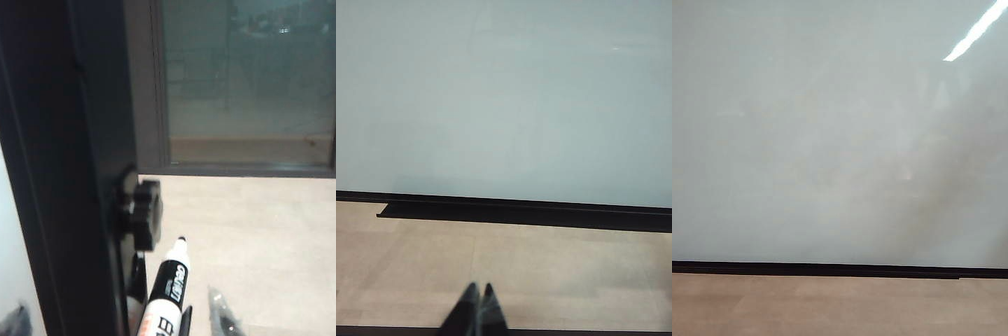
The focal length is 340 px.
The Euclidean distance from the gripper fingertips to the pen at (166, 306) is 4.8 cm.
